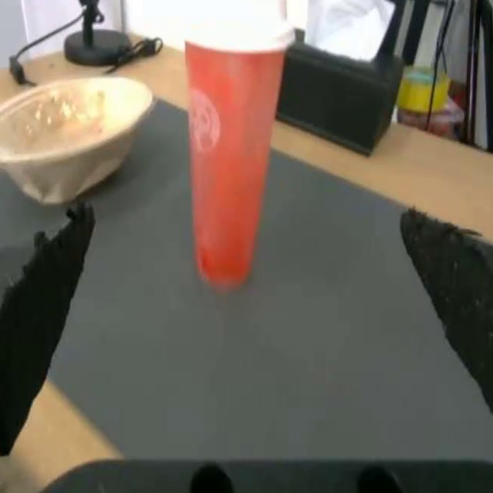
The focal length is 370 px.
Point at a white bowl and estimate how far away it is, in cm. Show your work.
Location: (62, 135)
Opposite edges: (7, 171), (142, 83)
Span in pixels = √((142 − 7)² + (171 − 83)²) = 161 px
Real span ≈ 19.1 cm
Distance from the camera = focal length × real span ÷ span in pixels = 370 × 19.1 ÷ 161 = 43.9 cm
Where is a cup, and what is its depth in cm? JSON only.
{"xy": [234, 75], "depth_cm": 25.2}
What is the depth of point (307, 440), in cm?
26.0
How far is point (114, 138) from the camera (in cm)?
39.5
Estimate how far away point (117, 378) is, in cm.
28.0
